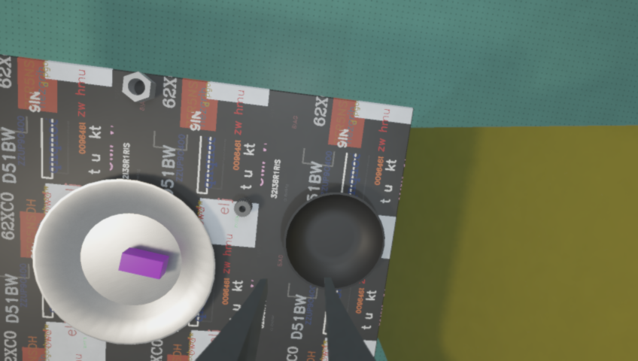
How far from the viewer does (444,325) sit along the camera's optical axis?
0.872 m

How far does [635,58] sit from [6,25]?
7.645 feet

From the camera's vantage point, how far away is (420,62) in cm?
123.9

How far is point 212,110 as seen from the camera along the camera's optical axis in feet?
1.426

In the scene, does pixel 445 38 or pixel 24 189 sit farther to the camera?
pixel 445 38

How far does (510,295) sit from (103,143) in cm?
74.1

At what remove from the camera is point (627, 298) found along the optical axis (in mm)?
426

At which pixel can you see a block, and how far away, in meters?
(143, 263), 0.434 meters

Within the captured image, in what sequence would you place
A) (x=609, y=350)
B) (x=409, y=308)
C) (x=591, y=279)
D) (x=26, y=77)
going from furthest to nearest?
(x=409, y=308), (x=591, y=279), (x=609, y=350), (x=26, y=77)

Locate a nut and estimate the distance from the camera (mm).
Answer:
(130, 87), 413 mm

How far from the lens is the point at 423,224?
3.486 feet

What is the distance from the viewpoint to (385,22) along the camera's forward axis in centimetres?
120.6

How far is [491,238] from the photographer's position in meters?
0.713

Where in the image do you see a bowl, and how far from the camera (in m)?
(334, 240), 0.472 m

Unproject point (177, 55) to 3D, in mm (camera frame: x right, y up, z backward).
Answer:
(-506, 447, -1167)

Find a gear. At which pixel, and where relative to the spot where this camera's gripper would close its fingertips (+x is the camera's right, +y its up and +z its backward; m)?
(243, 210), offset (-0.092, 0.010, -0.284)

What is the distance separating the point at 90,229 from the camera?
1.451 feet

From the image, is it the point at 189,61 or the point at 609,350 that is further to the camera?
the point at 189,61

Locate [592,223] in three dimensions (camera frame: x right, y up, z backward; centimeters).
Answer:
(40.5, -6.4, -48.5)

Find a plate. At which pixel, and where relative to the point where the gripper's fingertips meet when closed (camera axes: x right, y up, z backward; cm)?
(95, 249), offset (-29.4, -4.3, -28.4)

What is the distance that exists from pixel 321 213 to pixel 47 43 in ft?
4.147

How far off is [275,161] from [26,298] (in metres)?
0.395
